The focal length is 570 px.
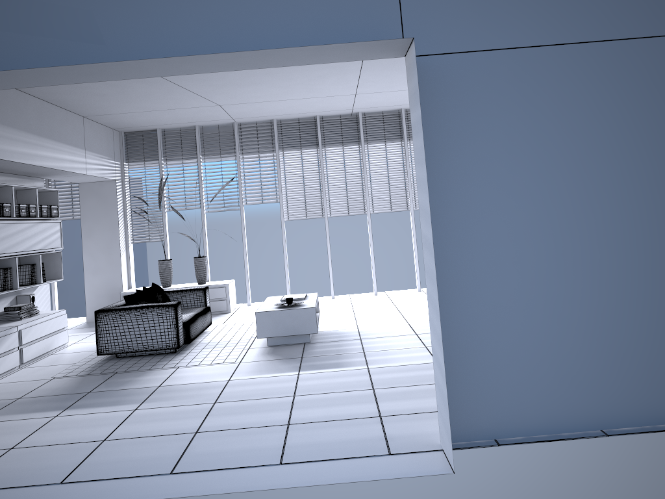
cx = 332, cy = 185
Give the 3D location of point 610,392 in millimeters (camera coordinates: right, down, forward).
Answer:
(1578, 1173, 3246)

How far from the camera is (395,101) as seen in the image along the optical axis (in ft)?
29.5

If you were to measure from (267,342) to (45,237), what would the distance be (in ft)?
11.2

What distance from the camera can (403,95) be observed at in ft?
28.0

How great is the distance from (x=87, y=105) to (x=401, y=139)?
4.88 meters

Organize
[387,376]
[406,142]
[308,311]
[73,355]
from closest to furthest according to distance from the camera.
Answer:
[387,376], [308,311], [73,355], [406,142]

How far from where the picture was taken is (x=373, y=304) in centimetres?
848

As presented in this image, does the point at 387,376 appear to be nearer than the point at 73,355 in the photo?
Yes

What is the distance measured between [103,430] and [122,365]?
2.00 metres

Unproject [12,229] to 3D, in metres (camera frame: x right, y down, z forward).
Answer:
(-3.72, 0.51, 6.66)

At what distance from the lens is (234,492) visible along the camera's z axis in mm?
2861

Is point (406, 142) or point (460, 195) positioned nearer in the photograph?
point (460, 195)

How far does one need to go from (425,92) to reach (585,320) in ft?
5.24

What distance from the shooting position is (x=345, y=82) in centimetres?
744

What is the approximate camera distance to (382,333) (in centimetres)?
635

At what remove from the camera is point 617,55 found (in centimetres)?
336

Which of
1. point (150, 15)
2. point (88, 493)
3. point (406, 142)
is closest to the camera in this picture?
point (88, 493)

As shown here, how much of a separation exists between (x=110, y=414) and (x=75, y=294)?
46.8 ft

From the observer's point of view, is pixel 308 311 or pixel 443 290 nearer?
pixel 443 290

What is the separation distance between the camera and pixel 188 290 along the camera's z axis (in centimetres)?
751

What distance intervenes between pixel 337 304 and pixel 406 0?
6147mm

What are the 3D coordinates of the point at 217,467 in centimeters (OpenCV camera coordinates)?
(-64, 156, 316)

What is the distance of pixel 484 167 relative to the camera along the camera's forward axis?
10.9ft
